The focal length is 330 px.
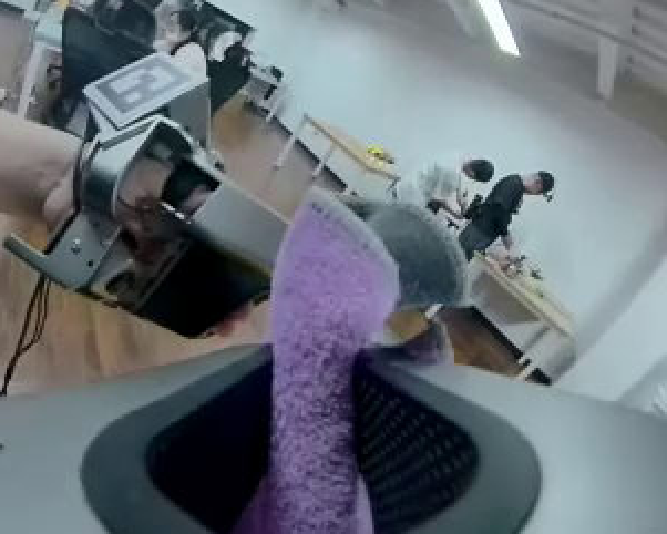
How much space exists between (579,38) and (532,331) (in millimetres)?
3037

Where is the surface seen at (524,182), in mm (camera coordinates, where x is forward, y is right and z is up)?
(2645, 1680, 663)

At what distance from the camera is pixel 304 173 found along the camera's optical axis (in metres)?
4.379

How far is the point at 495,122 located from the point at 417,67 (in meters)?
1.356

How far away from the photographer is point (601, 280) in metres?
2.845

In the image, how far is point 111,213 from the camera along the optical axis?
0.505 feet

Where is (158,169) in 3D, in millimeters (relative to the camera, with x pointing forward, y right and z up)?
(167, -99, 51)

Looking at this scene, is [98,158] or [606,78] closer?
[98,158]

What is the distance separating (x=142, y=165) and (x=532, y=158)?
3.856m

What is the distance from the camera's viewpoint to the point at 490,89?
10.810ft

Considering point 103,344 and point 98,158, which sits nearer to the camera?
point 98,158

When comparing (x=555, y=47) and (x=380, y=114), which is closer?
(x=555, y=47)

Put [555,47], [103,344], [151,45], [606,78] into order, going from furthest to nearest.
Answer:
[555,47] > [606,78] > [103,344] > [151,45]

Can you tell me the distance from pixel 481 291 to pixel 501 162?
1442 millimetres

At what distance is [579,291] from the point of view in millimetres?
2984

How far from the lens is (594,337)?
114.47 inches

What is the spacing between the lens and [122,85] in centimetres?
16.4

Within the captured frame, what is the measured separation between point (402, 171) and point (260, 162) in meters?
1.806

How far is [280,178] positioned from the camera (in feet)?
12.371

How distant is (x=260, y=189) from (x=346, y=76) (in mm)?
2680

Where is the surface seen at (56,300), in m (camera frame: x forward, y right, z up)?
(1.222, -1.194, -0.211)

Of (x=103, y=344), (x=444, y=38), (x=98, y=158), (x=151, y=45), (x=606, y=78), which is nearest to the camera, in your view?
(x=98, y=158)

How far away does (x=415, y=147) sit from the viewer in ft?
12.971
